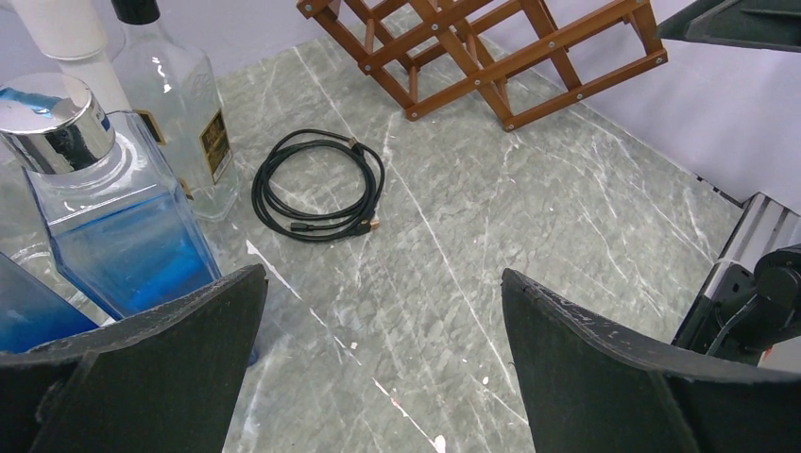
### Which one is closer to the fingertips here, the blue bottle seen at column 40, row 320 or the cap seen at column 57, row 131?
The cap

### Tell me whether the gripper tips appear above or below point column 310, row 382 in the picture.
Above

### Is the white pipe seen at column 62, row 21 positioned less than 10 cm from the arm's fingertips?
No

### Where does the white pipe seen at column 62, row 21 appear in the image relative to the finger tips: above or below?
Above

